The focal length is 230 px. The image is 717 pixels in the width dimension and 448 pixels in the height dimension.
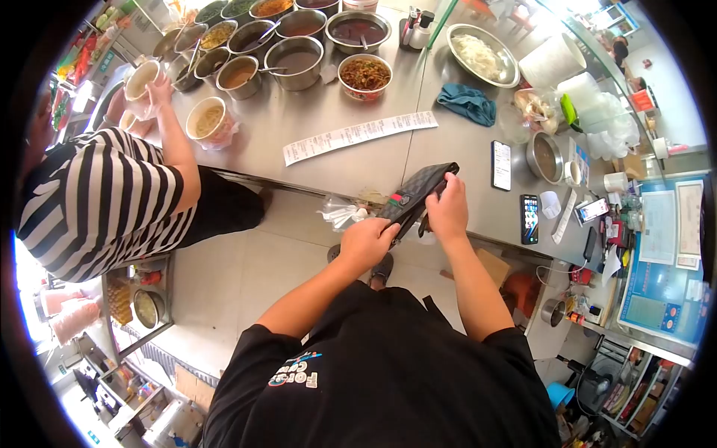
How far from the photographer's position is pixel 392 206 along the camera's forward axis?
50.4 centimetres

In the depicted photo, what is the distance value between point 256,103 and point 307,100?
0.173 meters

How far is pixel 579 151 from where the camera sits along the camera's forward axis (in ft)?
2.181

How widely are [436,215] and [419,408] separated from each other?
0.333 meters

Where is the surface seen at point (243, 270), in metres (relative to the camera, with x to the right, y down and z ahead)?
(-0.757, 0.253, 1.278)

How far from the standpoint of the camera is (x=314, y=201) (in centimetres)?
134.4

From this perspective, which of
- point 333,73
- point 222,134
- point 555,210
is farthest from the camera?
point 555,210

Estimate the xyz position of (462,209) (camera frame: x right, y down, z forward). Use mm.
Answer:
(187, -39, 416)

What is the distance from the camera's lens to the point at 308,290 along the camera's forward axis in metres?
0.361

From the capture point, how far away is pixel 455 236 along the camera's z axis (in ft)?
1.324

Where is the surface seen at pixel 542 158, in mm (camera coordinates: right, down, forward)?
(606, -247, 595)

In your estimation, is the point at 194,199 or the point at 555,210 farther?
the point at 555,210

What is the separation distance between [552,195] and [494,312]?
559 millimetres

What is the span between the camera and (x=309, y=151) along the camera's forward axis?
1.781ft

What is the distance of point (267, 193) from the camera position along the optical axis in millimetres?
1248

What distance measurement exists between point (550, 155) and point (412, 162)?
559mm

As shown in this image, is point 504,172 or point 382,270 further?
point 382,270

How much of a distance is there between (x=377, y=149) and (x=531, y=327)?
3.911ft

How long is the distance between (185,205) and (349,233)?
0.321m

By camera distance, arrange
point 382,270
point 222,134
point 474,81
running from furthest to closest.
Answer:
point 382,270
point 474,81
point 222,134

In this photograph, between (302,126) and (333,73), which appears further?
(302,126)

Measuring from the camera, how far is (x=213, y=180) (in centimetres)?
89.6

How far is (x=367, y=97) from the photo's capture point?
0.549m
